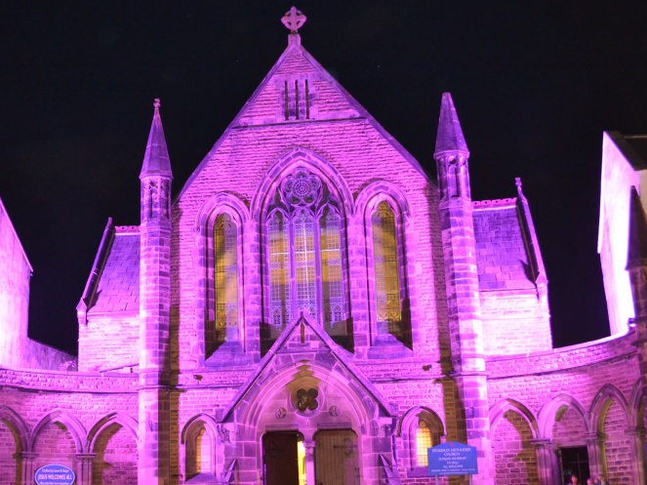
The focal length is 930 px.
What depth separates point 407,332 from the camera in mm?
29394

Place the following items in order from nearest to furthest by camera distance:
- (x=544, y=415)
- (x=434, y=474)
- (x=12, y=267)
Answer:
1. (x=434, y=474)
2. (x=544, y=415)
3. (x=12, y=267)

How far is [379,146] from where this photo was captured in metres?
30.8

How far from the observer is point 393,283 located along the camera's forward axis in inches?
1184

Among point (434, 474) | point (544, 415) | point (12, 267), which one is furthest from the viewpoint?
point (12, 267)

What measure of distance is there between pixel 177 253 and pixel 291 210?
403cm

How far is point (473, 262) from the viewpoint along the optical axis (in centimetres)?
2868

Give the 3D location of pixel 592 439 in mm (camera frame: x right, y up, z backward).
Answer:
(7659, -5609, -26655)

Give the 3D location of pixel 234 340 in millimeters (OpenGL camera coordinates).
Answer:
(-2863, -3146, -29911)

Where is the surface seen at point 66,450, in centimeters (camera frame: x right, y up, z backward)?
(-805, -652, -2895)

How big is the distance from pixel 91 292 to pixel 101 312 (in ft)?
3.70

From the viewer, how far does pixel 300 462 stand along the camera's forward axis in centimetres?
3621

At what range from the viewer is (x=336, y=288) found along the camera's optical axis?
99.2 ft

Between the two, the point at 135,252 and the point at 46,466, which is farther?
the point at 135,252

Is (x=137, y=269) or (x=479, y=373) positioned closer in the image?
(x=479, y=373)

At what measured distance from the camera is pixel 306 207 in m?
30.8

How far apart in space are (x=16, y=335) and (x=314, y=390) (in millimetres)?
12345

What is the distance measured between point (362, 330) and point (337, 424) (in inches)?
122

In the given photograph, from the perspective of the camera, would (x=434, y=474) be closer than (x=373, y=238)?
Yes

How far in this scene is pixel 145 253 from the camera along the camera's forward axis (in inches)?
1179

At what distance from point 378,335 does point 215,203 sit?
274 inches

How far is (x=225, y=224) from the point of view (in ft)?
102

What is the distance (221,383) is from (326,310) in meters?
4.11
